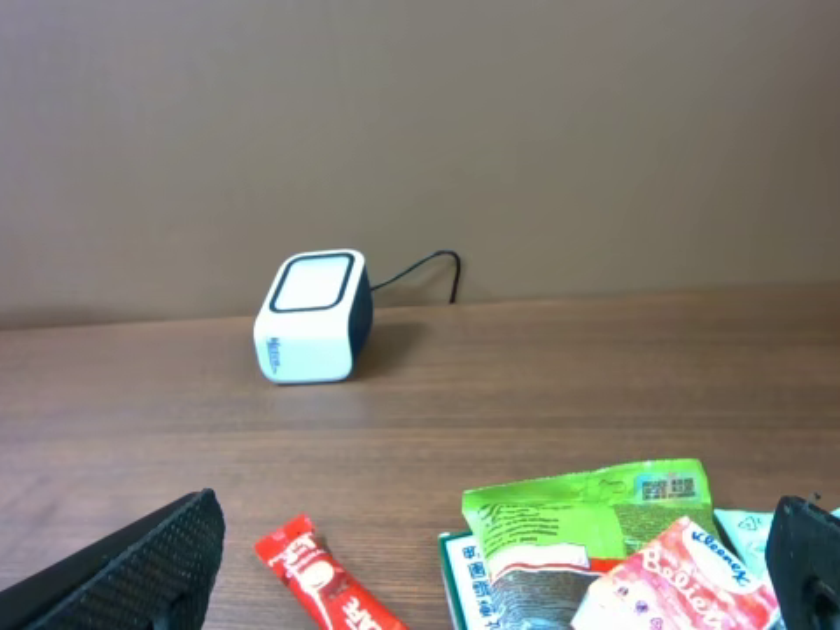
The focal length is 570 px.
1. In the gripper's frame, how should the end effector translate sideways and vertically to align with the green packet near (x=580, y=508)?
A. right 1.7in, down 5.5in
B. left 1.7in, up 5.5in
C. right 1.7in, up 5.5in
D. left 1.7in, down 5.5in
A
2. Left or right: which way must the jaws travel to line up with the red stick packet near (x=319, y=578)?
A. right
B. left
B
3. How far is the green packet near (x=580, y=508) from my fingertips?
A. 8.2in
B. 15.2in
A
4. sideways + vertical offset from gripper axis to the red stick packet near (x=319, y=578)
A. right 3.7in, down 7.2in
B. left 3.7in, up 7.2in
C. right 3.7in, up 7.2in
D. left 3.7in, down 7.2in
D
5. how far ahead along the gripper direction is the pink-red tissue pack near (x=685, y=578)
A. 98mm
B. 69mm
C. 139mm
A
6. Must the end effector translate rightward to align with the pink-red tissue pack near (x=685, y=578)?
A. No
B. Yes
B
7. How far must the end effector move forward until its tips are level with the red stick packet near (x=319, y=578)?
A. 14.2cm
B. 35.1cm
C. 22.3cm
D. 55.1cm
A
